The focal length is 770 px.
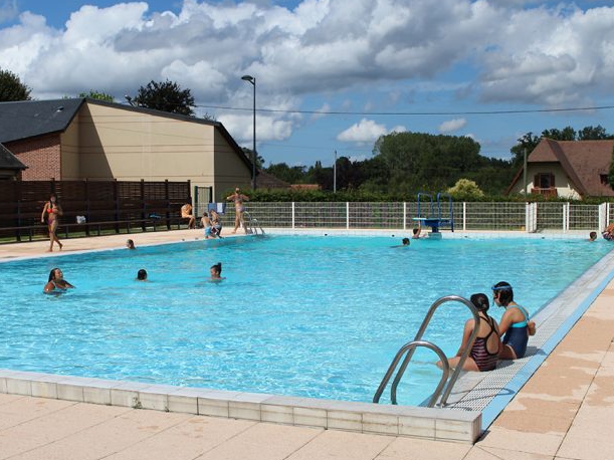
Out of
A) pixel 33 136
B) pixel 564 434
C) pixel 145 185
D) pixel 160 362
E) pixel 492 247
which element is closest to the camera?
pixel 564 434

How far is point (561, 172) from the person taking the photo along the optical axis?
67085mm

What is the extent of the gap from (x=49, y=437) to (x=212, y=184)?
37359 mm

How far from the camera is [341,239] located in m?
30.7

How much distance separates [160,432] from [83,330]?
7.24 meters

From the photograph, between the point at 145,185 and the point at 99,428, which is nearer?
the point at 99,428

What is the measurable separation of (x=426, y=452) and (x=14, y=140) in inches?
1565

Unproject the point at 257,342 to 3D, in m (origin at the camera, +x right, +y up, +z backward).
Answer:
(-0.74, -1.69, -11.53)

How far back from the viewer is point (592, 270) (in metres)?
17.3

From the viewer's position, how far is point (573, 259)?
22.3 meters

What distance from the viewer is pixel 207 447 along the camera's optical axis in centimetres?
510

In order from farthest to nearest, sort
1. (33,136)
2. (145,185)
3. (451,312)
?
(33,136)
(145,185)
(451,312)

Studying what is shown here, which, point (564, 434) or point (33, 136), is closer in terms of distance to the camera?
point (564, 434)

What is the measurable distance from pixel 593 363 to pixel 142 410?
14.5 ft

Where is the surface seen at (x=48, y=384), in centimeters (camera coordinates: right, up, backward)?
(-214, -128, -632)

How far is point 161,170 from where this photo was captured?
43578mm

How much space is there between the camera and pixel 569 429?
5507 millimetres

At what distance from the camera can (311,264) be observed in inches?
850

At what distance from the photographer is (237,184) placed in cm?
4541

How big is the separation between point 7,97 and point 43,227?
47.6 meters

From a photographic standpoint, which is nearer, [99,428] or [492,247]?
[99,428]

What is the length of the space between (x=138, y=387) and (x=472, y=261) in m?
17.1

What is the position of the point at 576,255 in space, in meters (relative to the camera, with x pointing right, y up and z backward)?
(8.03, -0.77, -23.46)
